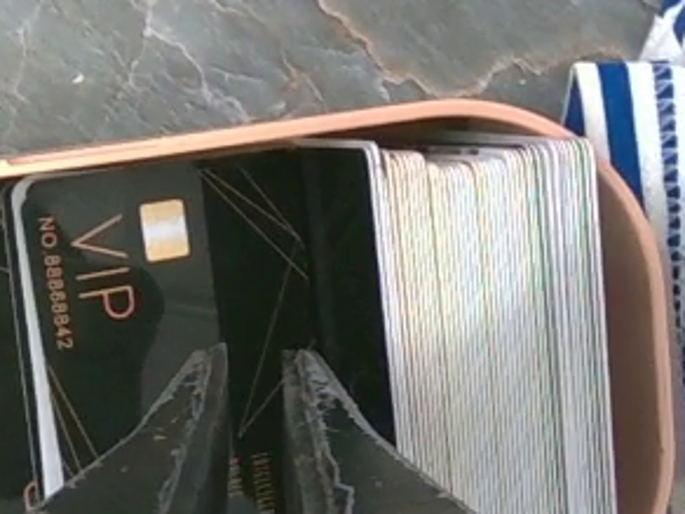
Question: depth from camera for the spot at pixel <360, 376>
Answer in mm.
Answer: Approximately 171 mm

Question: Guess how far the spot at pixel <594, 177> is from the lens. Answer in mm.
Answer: Approximately 159 mm

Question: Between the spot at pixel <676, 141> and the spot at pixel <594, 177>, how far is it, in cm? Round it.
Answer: Approximately 4 cm

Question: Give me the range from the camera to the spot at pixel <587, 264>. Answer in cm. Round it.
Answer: Approximately 16 cm

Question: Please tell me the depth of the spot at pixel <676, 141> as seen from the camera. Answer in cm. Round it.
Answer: Approximately 19 cm

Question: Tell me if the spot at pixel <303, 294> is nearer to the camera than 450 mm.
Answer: Yes

